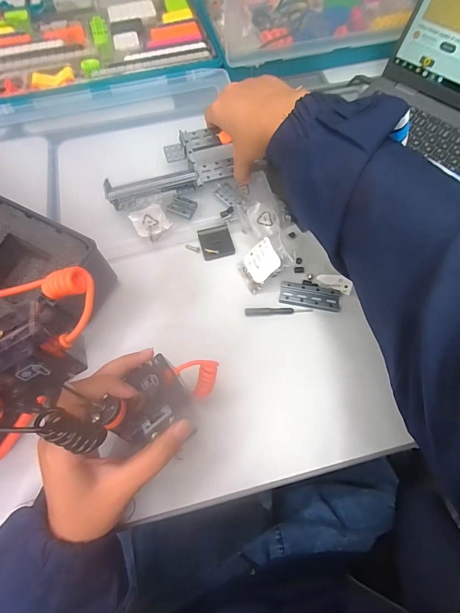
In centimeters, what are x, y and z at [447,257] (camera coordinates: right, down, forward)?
(12.6, -2.8, 18.9)

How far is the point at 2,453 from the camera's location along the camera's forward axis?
0.292 m

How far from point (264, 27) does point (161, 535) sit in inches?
29.51

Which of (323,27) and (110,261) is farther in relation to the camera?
(323,27)

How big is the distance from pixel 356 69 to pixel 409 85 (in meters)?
0.084

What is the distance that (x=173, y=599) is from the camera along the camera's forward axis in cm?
37.2

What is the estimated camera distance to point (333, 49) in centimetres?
48.9

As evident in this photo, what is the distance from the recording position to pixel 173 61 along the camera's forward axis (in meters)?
0.477

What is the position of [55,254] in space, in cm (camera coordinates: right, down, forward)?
(-16.0, -4.8, 29.8)

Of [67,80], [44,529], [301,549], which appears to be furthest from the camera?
[67,80]

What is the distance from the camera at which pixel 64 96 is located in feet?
1.476

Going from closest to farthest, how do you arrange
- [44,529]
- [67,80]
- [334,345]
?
[44,529] < [334,345] < [67,80]

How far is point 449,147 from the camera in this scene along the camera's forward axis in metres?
0.423

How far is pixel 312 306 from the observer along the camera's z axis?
0.351 meters

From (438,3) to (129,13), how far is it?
0.454 m

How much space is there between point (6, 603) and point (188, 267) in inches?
12.14

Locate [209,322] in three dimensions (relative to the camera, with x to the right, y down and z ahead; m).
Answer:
(-0.022, 0.017, 0.353)

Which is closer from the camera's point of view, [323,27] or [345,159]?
[345,159]

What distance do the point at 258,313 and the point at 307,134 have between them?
17.6 cm

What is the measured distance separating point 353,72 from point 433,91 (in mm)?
119

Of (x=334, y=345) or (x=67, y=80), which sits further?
(x=67, y=80)

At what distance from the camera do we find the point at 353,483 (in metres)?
0.425

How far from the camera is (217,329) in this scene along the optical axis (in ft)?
1.144
